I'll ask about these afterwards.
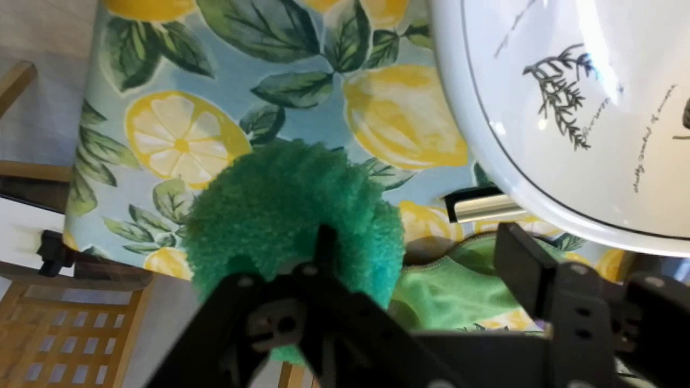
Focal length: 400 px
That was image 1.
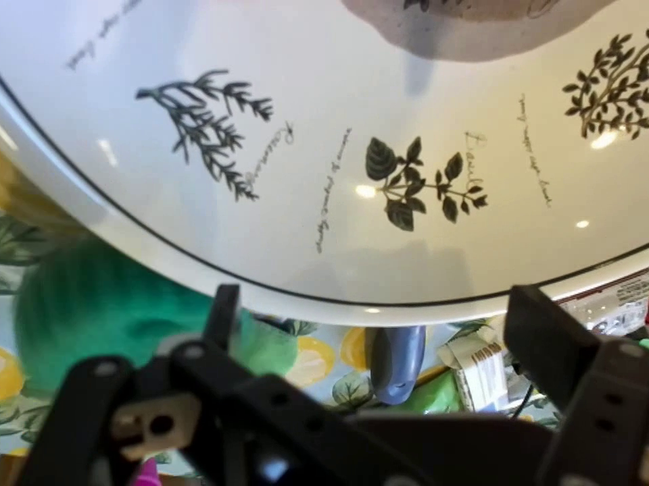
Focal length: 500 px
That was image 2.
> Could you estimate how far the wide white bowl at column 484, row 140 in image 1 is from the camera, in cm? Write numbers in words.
fourteen centimetres
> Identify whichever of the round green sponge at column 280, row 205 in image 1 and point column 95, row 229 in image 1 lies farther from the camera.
point column 95, row 229 in image 1
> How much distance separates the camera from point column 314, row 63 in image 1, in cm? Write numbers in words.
twenty centimetres
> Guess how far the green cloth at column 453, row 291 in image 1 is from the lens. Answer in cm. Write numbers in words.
thirty-two centimetres
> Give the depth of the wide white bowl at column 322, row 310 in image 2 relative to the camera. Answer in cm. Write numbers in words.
twenty centimetres
